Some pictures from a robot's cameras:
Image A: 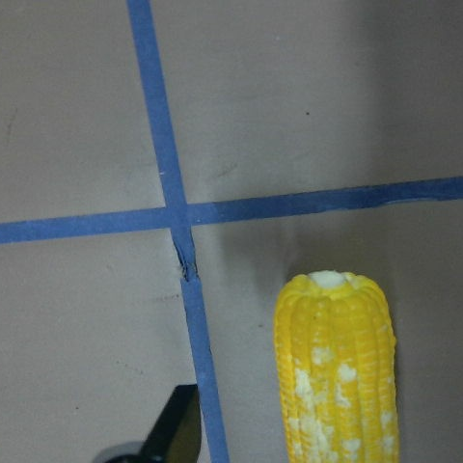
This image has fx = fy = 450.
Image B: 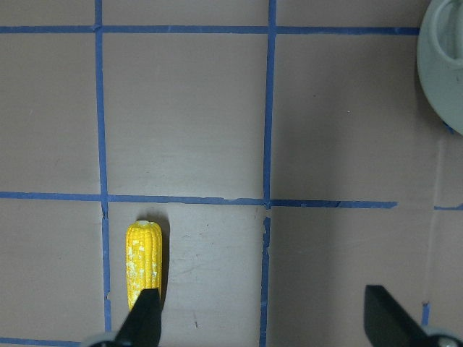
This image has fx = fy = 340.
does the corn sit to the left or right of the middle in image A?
right

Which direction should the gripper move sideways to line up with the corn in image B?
left

